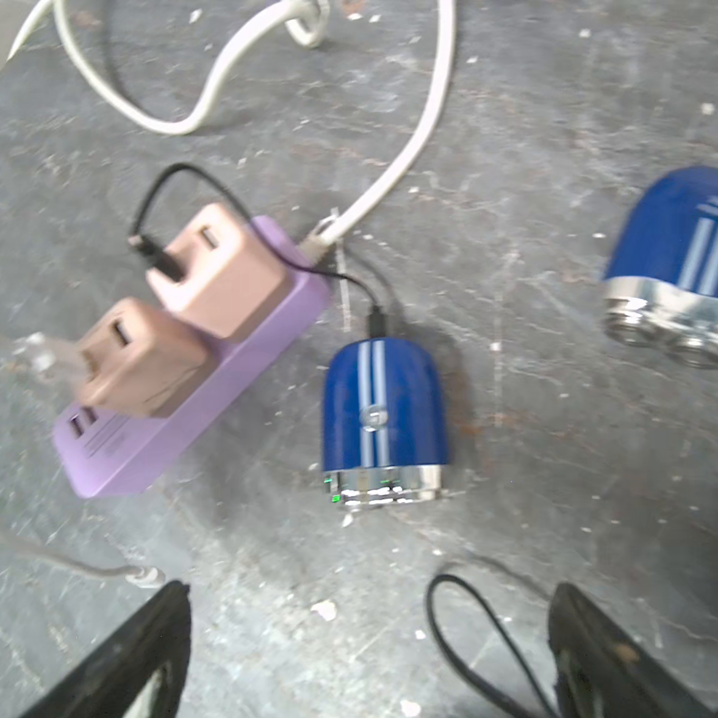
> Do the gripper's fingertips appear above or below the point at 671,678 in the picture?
Above.
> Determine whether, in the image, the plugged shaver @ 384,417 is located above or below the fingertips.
Above.
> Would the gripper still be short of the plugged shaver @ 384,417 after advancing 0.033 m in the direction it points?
Yes.
